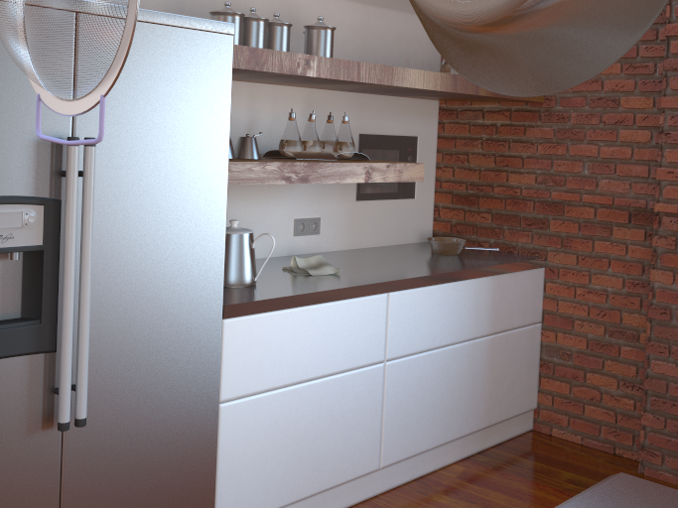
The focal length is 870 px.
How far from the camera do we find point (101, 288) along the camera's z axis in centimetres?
254

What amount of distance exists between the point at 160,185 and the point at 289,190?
138cm

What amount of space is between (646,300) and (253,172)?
6.57ft

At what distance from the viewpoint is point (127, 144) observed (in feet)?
8.30

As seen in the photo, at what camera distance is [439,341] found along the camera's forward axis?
3.73 m

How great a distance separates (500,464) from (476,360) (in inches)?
18.3

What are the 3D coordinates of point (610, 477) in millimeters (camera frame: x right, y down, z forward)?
(446, 366, 1449)

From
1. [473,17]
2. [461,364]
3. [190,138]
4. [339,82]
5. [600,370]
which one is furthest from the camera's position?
[600,370]

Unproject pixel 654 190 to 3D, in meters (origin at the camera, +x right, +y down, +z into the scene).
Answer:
(1.42, -0.28, 3.85)

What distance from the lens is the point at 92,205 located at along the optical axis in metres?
2.42

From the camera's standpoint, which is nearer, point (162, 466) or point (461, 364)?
point (162, 466)

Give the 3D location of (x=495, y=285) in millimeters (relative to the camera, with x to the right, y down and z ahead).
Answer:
(718, 143, 3992)

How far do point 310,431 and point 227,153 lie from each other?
3.56 ft

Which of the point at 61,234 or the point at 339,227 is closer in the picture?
the point at 61,234

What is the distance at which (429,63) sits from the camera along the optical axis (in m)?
4.56

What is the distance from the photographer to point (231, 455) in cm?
299

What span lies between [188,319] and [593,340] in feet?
7.13

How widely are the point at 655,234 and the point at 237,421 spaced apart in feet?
6.45

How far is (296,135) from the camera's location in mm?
3385

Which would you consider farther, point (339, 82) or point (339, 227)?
point (339, 227)

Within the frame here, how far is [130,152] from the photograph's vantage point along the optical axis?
2541 millimetres

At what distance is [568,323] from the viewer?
4222 mm

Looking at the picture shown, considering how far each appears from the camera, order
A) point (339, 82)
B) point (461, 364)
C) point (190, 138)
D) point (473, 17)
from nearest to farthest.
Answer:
point (473, 17)
point (190, 138)
point (339, 82)
point (461, 364)
